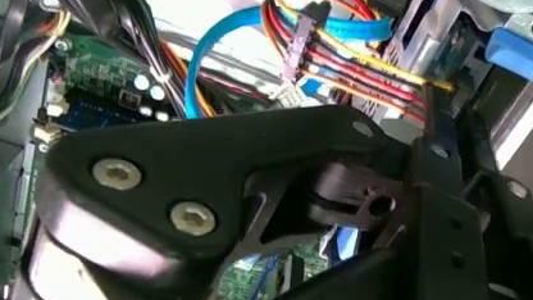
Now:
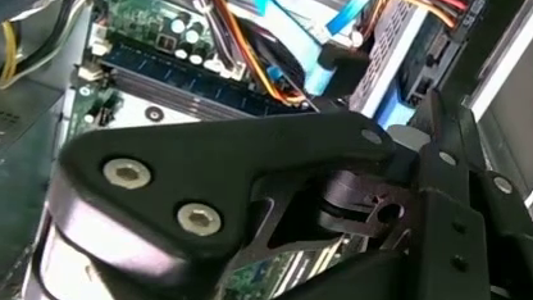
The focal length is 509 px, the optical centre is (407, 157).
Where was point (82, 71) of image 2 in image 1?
[38, 130]
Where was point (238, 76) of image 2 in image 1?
hidden
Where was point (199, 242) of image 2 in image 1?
on the gripper
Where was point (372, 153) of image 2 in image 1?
on the gripper
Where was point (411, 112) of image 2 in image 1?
hidden
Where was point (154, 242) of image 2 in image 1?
on the gripper
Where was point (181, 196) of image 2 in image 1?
on the gripper
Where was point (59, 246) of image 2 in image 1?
on the gripper
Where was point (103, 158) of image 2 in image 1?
on the gripper
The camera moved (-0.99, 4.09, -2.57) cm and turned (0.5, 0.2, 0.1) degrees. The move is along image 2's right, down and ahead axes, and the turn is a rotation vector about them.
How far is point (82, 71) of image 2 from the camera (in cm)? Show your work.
Same point in image 1: (38, 130)
Lens distortion: small
Corrected for the turn = (38, 130) rotated by (-0.5, -0.2, -0.1) degrees = (35, 135)
Shift in y = 135 - 71 = 64 px
Pixels from centre = 135 - 157 = -22 px
Depth = (focal length * move down - pixels from centre * move ahead) / shift = (509 * 4.09 - (-22) * (-2.57)) / 64 = (2081.81 - 56.54) / 64 = 2025.27 / 64 = 31.6 cm
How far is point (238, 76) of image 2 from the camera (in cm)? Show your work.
Same point in image 1: hidden, so can't triangulate
Estimated depth: about 31.4 cm
